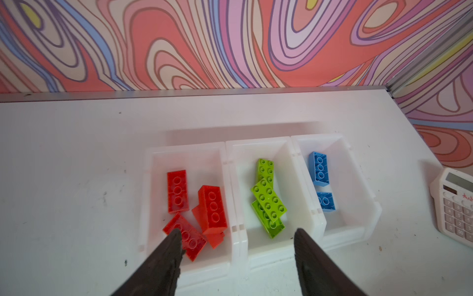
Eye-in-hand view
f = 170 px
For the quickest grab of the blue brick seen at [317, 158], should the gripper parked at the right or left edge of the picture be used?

Right

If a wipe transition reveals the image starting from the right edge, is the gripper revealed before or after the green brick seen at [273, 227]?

After

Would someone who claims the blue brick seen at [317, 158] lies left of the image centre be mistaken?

Yes

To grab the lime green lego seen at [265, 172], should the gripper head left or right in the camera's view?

Right

